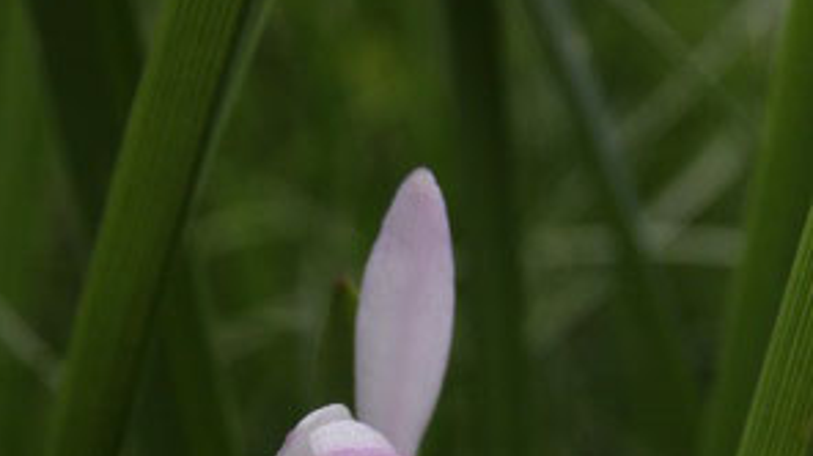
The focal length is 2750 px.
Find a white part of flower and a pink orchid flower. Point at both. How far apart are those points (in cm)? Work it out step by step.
White part of flower: at (407, 314), depth: about 17.0 cm
Pink orchid flower: at (369, 449), depth: about 15.9 cm
Difference across the image: about 0.9 cm
Depth difference = 17.0 - 15.9 = 1.1 cm
Distance = sqrt(difference across the image^2 + depth difference^2) = sqrt(0.9^2 + 1.1^2) = 1.4 cm
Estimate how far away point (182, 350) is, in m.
0.216
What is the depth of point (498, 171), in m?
0.244
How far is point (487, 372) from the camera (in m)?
0.249
